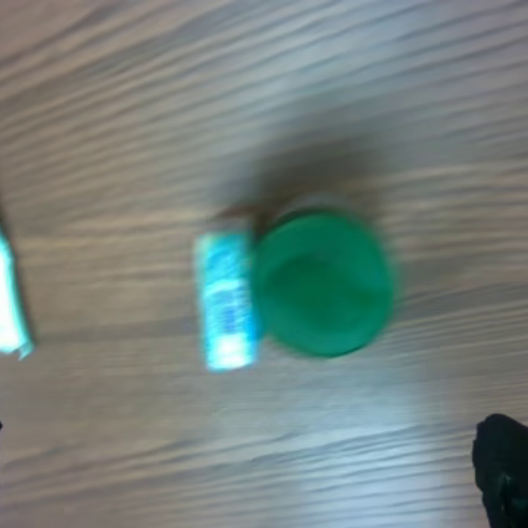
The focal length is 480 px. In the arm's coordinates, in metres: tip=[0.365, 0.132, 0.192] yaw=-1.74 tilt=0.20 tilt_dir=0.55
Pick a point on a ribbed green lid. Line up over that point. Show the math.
Ribbed green lid: at (321, 272)
Spot straight below the gripper: (285, 269)
Offset right in the picture ≈ 0.016 m
Offset up in the picture ≈ 0.000 m
Picture right, in the arm's axes = (cos(yaw), sin(yaw)) = (cos(-1.74), sin(-1.74)) = (-0.168, -0.986)
Picture up, in the arm's axes = (-sin(yaw), cos(yaw)) = (0.986, -0.168)
Move = offset right * picture right + offset up * picture up = 0.016 * (-0.168, -0.986) + 0.000 * (0.986, -0.168) = (-0.003, -0.016) m
New position = tip + move = (0.365, 0.132) + (-0.003, -0.016) = (0.362, 0.116) m
Distance to move = sqrt((-0.003)^2 + (-0.016)^2) = 0.016 m
Lined up before moving (within 0.02 m)? 0.016 < 0.02, so yes
